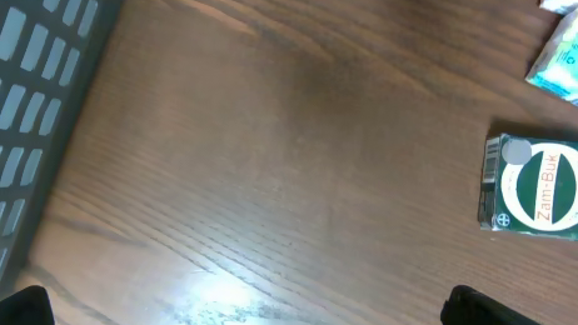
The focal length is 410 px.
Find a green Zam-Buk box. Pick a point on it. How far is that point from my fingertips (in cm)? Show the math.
Where the fingertips would meet: at (238, 311), depth ≈ 9.5 cm
Green Zam-Buk box: at (542, 173), depth ≈ 25.6 cm
Forward = object depth − fingertip depth = 25.6 − 9.5 = 16.1 cm
Right of the fingertips ≈ 19.2 cm
Down from the fingertips ≈ -3.0 cm
Total distance = √(forward² + right² + down²) = √(16.1² + 19.2² + (-3.0)²) = 25.2 cm
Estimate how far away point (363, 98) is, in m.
0.297
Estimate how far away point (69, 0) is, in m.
0.243
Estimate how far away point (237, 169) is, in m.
0.307
